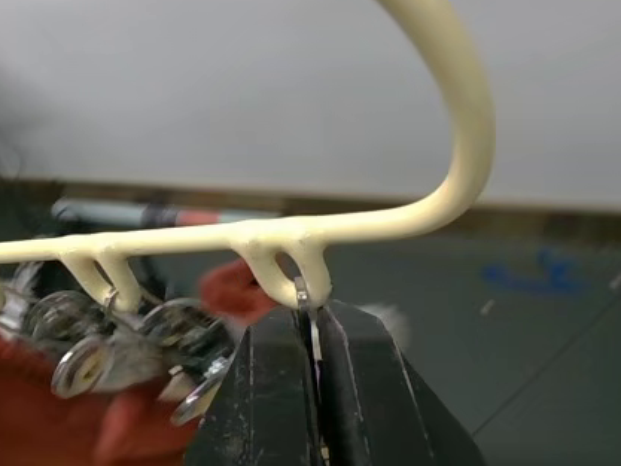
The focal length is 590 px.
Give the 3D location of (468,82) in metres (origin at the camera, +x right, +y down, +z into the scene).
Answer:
(0.019, -0.019, 0.075)

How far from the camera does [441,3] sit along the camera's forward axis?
2.84 inches

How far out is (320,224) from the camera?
9.5 centimetres

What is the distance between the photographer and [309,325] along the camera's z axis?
0.094 meters

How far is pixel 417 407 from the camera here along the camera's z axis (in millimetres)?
69

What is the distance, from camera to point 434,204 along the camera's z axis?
9.0 cm

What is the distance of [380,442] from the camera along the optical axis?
6.3cm

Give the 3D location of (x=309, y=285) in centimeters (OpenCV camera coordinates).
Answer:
(0.0, 0.9, 9.7)

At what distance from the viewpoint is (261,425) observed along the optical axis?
0.214ft

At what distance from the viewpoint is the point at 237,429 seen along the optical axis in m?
0.065

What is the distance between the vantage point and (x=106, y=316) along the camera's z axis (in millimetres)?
117
